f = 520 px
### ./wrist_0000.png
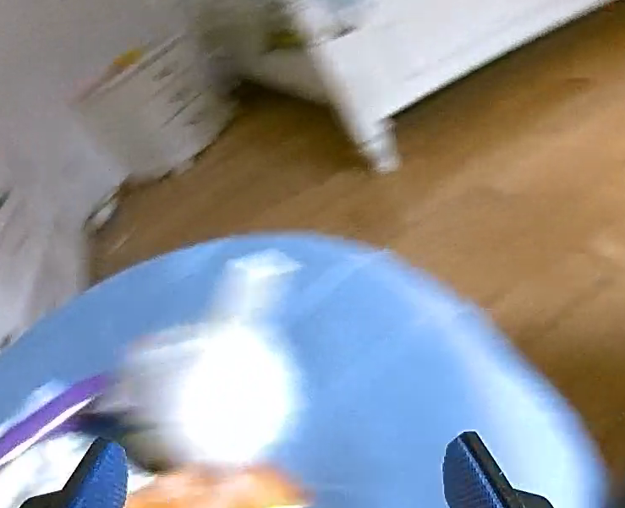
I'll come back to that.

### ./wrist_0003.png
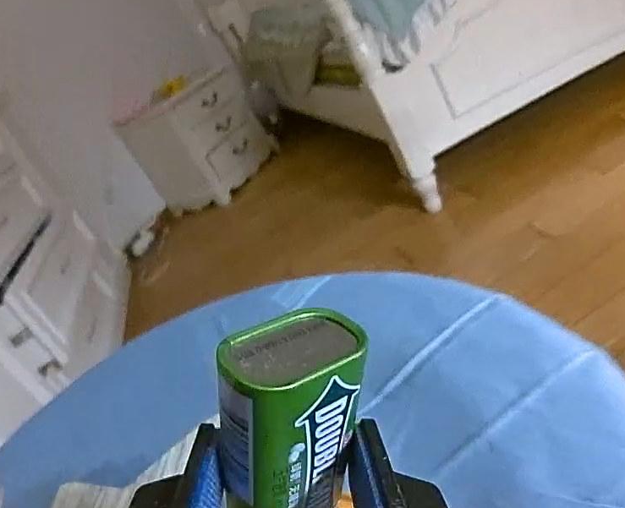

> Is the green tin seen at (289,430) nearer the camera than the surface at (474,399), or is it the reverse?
green tin seen at (289,430)
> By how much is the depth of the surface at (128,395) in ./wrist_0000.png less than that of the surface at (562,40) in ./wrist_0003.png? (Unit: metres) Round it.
1.3
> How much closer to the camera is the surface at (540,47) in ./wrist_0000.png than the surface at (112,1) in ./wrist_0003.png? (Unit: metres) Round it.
0.8
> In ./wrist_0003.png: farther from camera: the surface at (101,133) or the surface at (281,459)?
surface at (101,133)
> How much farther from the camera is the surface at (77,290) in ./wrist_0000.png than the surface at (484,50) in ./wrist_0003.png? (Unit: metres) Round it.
0.4
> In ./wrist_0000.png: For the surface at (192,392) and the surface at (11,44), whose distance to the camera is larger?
surface at (11,44)
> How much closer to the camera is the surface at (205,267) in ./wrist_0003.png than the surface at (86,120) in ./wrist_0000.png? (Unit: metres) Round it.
0.4
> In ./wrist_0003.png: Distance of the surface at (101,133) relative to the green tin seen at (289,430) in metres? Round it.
2.8
